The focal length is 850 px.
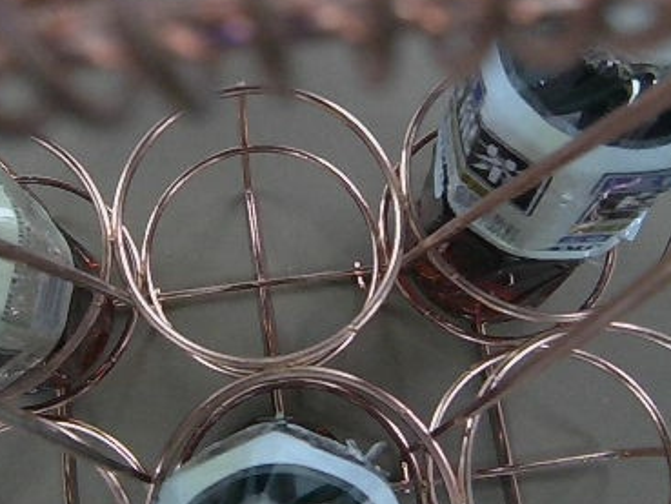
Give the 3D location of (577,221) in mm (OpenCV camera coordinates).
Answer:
(63, -8, 226)

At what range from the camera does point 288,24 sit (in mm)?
124

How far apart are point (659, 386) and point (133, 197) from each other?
0.769ft

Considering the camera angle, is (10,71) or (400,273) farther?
(400,273)

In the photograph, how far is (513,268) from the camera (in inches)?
10.66

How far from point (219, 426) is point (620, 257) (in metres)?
0.186

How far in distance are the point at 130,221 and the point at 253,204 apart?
0.176 ft

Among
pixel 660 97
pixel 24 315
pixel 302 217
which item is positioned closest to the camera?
pixel 660 97

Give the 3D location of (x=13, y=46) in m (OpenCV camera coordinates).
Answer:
(-0.041, -0.026, 0.105)

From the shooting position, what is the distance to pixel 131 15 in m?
0.110

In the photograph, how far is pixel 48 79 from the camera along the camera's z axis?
110mm

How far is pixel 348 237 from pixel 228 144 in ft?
0.220

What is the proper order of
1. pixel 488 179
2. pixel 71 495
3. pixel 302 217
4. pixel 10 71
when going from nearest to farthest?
pixel 10 71
pixel 488 179
pixel 71 495
pixel 302 217

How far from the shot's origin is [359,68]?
1.260ft

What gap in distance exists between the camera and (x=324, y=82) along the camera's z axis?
0.378 meters

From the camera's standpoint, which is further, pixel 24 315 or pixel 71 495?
pixel 71 495

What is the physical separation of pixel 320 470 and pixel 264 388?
0.160 meters

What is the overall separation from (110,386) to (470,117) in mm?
198

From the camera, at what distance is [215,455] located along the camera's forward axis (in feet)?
0.584

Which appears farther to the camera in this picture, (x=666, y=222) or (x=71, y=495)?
(x=666, y=222)

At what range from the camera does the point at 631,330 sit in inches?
13.90

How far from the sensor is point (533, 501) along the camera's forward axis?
34.8cm

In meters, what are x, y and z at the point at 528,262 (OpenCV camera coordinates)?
(0.059, 0.003, 0.265)
